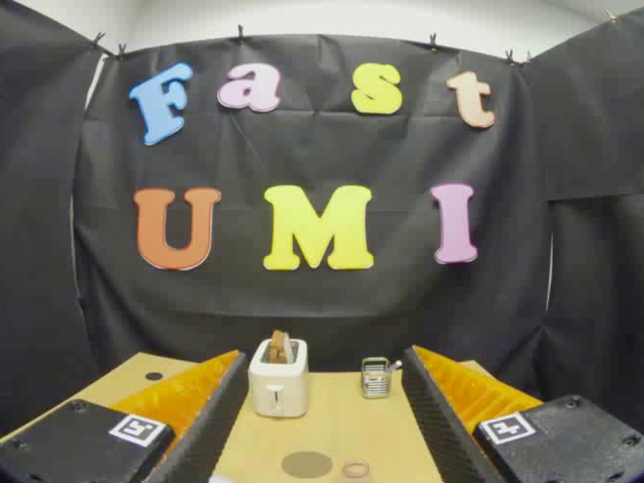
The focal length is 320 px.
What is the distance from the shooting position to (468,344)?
1003 mm

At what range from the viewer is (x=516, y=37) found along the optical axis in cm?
102.2

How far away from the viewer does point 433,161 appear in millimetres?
1021

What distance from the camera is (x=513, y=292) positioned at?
1.000 meters

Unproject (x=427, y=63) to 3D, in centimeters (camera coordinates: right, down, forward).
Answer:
(42.4, -81.6, 103.9)

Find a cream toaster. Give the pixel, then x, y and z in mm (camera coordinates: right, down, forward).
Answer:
(279, 376), at (-91, 337, 629)

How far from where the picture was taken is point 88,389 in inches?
24.31

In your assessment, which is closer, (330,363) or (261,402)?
(261,402)

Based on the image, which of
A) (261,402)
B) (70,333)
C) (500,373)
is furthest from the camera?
(500,373)

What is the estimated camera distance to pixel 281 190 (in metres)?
1.015

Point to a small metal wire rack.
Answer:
[376,376]

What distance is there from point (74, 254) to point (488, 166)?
1.600 metres

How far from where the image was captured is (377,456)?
0.496m

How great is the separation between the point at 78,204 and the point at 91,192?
0.271 feet

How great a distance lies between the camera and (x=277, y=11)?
102.1 centimetres

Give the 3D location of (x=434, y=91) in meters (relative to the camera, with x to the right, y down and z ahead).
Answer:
(0.432, -0.652, 1.034)

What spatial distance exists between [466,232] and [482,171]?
0.858 feet

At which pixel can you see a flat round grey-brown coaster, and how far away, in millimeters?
(307,465), 476 millimeters

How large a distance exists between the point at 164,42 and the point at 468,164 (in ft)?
4.673
